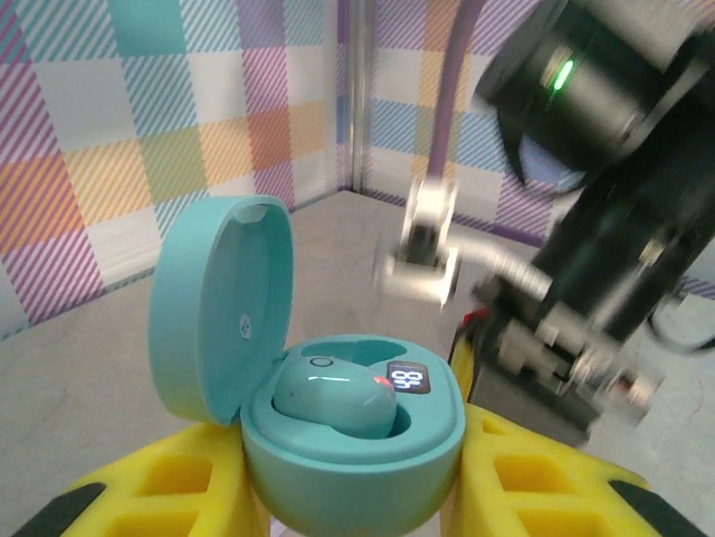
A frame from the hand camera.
- What is the distance between the camera and the spot at pixel [468, 468]?
Options: 6.4cm | 13.2cm
- 6.4cm
- Depth estimate for the spot at pixel [656, 83], please.
Options: 16.6cm | 30.1cm
- 16.6cm
- In this picture, how far from the camera is the charging case @ [335, 436]?
Options: 6.3cm | 11.4cm
- 6.3cm
